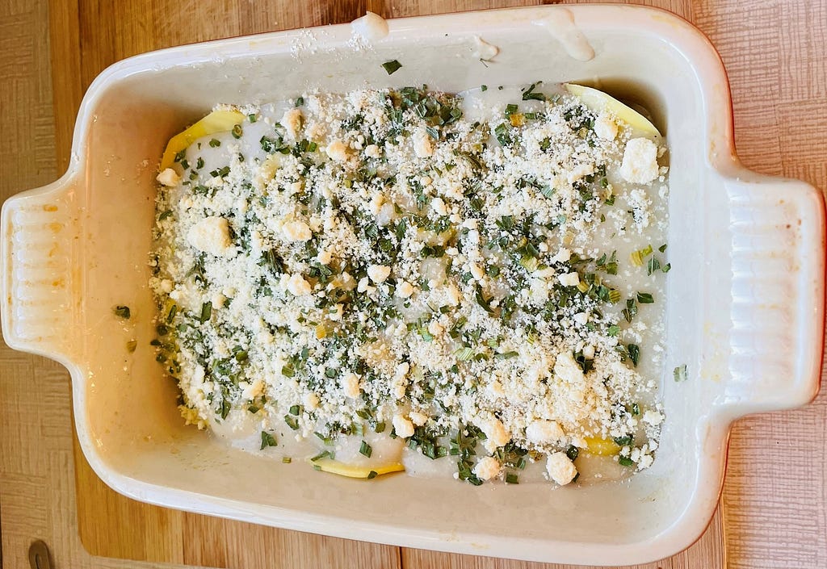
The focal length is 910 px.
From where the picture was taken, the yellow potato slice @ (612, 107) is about 0.291 m away.
